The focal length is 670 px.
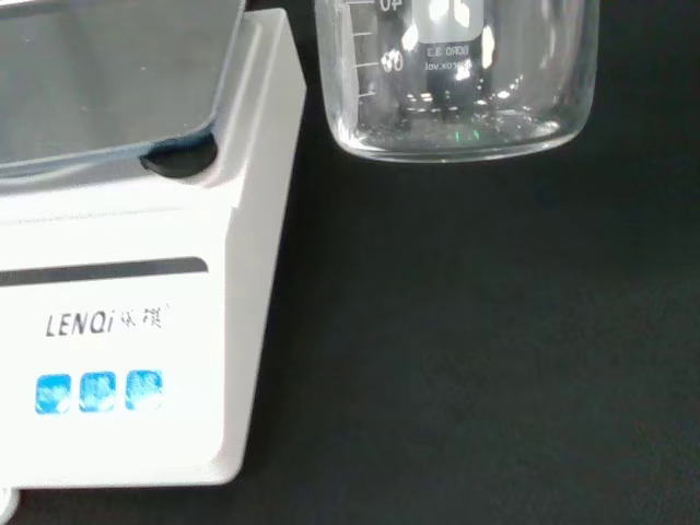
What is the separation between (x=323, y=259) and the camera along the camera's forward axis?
29.6cm

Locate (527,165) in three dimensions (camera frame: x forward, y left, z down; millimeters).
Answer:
(318, -83, -46)

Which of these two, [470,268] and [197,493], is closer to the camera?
[197,493]

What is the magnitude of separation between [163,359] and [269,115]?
12.6 cm

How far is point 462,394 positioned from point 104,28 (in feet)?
0.734

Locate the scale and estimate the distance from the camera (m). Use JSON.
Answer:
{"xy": [131, 284], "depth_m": 0.229}

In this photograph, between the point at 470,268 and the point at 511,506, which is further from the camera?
the point at 470,268

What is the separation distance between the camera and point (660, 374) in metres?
0.236

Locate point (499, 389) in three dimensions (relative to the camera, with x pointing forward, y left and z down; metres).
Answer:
(0.241, -0.052, 0.046)

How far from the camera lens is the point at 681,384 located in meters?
0.232

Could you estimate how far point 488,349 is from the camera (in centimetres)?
25.3

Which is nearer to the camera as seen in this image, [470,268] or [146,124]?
[146,124]

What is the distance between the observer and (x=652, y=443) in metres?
0.220

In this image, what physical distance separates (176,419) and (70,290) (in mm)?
61

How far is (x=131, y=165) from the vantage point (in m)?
0.252

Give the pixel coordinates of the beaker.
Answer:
(458, 82)

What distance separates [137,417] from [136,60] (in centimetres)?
14.8

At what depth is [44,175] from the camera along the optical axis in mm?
249

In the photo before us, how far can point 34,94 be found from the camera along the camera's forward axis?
270mm
